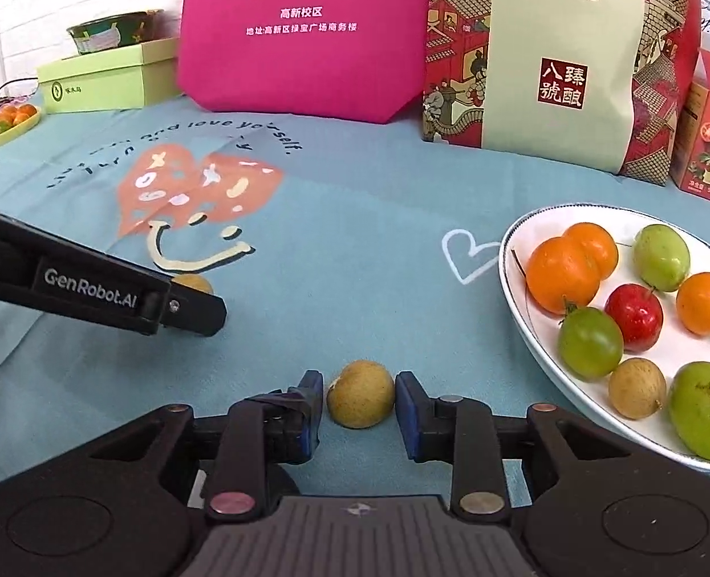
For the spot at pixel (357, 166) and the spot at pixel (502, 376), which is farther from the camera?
the spot at pixel (357, 166)

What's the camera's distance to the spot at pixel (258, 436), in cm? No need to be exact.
8cm

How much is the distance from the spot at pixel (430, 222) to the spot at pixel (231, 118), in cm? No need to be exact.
27cm

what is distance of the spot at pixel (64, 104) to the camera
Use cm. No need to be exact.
51cm

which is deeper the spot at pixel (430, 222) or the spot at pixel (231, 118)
the spot at pixel (231, 118)

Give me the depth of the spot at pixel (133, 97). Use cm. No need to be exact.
47cm

